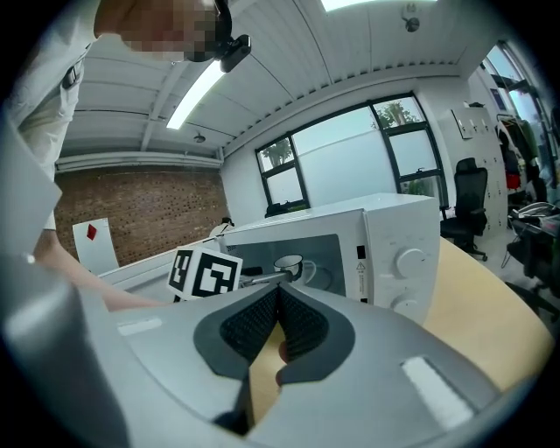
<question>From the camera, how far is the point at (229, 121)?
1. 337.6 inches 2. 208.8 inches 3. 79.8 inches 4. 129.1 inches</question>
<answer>3</answer>
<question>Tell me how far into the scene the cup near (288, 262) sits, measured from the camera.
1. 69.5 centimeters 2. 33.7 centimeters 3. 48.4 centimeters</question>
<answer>2</answer>
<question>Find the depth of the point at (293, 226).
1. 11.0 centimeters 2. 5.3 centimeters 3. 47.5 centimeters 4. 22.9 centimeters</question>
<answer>4</answer>
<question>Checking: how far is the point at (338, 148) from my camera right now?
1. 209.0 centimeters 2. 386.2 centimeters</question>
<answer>1</answer>
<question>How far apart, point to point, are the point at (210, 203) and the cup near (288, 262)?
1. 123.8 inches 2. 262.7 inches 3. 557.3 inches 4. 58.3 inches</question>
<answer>1</answer>
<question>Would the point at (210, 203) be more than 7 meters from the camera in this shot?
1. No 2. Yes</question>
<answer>1</answer>
